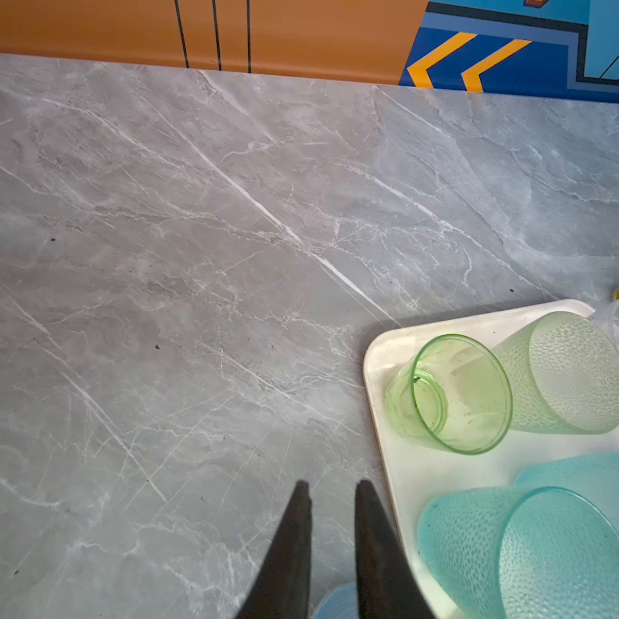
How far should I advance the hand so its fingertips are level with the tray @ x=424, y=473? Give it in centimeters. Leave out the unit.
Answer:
13
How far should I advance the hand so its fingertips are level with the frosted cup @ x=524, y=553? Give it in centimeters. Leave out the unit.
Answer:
4
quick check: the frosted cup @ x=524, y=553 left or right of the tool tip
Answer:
right
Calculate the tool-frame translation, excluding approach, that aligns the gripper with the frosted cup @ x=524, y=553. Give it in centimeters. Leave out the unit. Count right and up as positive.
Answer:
[9, -9]
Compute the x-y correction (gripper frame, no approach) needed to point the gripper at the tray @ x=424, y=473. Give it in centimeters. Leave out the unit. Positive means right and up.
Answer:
[8, -16]
